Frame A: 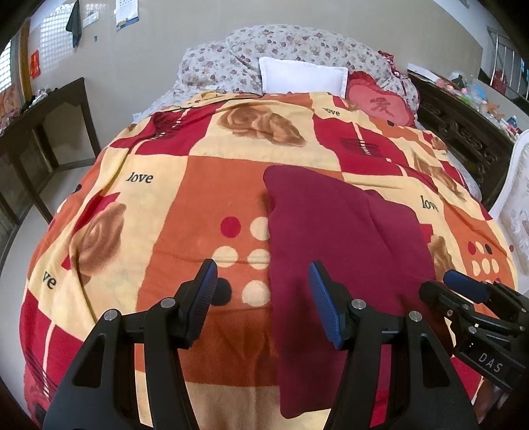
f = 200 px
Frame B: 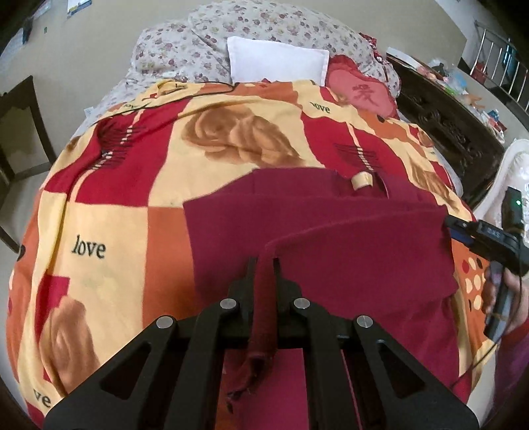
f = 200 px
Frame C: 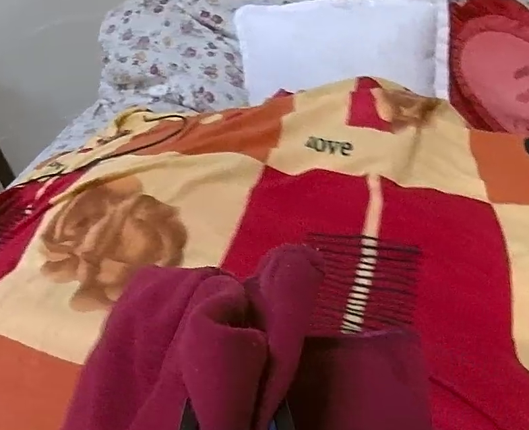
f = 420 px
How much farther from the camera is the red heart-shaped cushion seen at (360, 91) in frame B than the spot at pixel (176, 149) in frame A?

35 cm

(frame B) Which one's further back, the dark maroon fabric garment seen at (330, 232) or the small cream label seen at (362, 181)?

The small cream label

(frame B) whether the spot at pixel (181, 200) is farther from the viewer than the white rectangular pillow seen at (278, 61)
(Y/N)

N

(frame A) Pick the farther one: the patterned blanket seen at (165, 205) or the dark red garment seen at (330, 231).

The patterned blanket

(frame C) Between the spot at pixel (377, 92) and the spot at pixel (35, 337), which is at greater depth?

The spot at pixel (377, 92)

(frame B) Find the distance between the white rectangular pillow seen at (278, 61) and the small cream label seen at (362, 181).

63 cm

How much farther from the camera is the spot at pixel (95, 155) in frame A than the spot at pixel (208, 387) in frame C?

123 cm

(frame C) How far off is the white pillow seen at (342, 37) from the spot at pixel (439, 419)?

67 cm

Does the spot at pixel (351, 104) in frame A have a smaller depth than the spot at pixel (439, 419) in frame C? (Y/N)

N

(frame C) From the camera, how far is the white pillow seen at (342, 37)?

71 cm

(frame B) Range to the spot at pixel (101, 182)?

21 cm

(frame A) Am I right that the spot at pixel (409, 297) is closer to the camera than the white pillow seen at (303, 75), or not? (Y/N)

Y

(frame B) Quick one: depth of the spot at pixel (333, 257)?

16 cm

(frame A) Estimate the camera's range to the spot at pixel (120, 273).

19 cm

